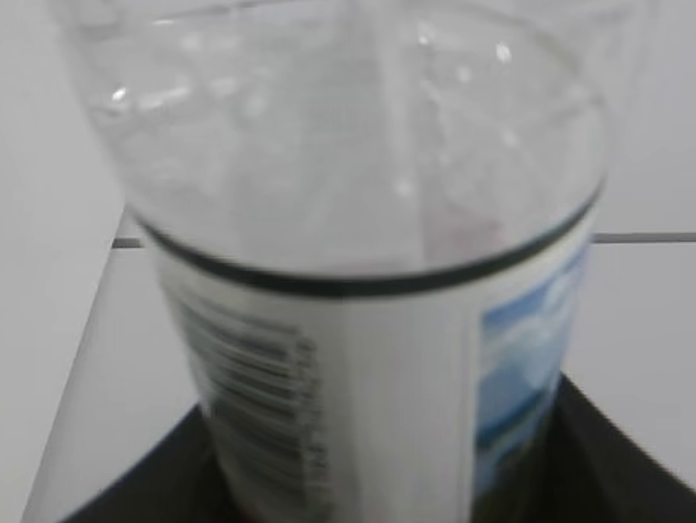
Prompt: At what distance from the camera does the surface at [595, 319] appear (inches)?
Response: about 15.1 in

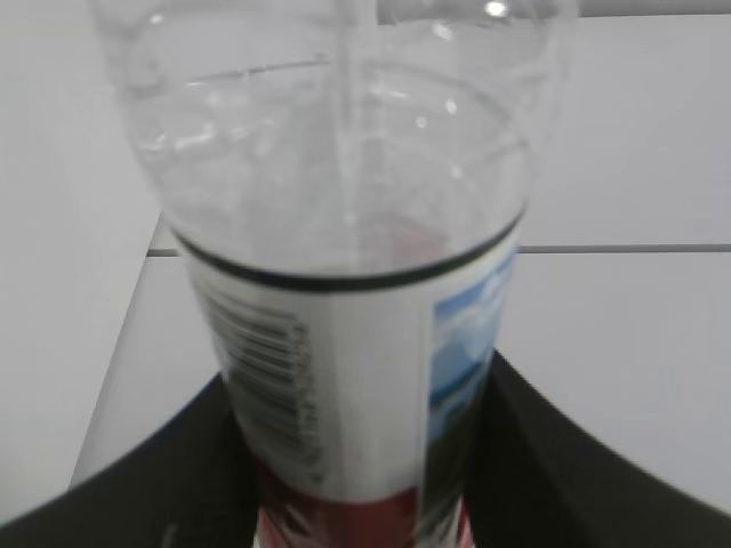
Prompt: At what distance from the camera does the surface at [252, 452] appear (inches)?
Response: about 3.6 in

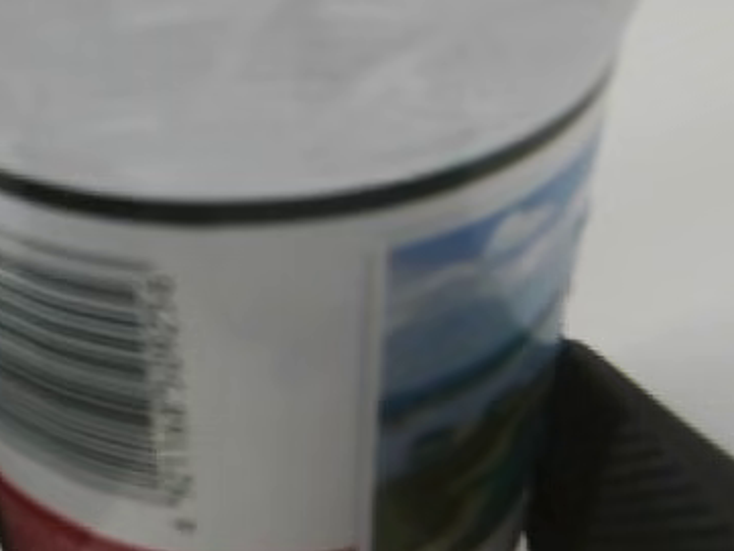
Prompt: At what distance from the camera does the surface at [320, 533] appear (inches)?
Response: about 3.4 in

